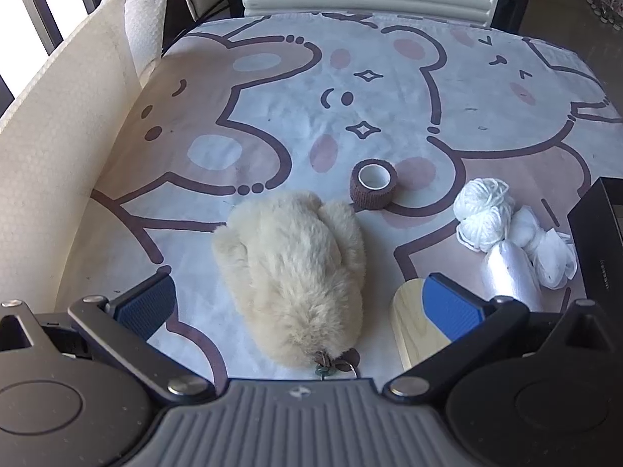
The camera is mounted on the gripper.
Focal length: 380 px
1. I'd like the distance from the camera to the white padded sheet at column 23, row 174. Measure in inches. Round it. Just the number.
11
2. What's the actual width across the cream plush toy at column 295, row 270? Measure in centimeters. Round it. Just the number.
11
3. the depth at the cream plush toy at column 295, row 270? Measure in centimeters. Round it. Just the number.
25
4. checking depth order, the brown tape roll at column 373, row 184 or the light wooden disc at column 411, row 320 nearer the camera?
light wooden disc
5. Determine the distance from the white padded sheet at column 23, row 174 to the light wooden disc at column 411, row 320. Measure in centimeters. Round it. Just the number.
36
